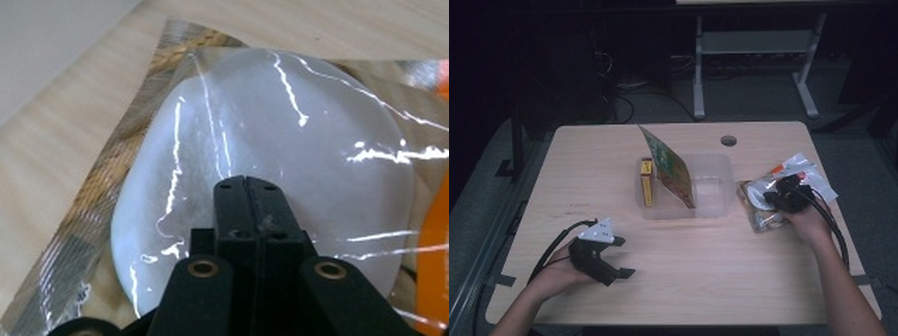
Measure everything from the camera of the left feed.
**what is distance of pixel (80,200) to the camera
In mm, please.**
about 131 millimeters

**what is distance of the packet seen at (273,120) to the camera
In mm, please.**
about 117 millimeters

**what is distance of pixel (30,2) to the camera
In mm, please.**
about 177 millimeters

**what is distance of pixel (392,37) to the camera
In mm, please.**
about 183 millimeters

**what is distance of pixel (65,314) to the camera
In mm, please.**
about 93 millimeters

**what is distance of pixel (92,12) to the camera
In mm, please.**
about 176 millimeters

